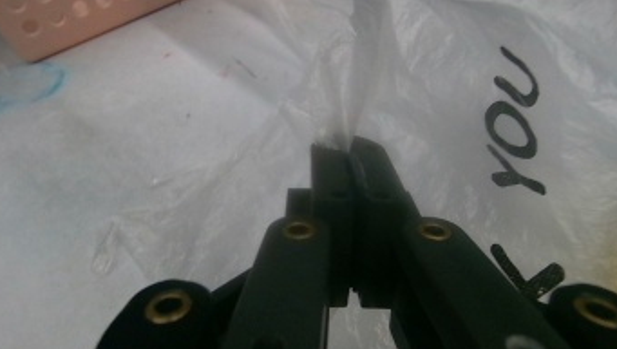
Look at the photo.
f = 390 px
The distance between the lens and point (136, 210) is 17.0 centimetres.
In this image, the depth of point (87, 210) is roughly 17.1 centimetres.
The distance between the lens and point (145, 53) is 24.3 centimetres.
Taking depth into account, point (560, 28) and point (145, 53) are 24.7 centimetres apart.
